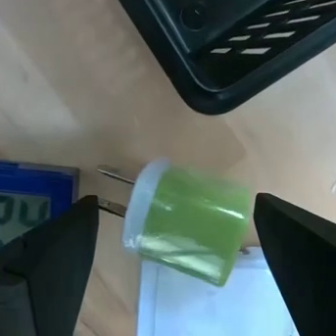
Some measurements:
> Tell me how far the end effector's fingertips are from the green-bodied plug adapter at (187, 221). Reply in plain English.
Distance from the fingertips to the green-bodied plug adapter at (187, 221): 0.6 inches.
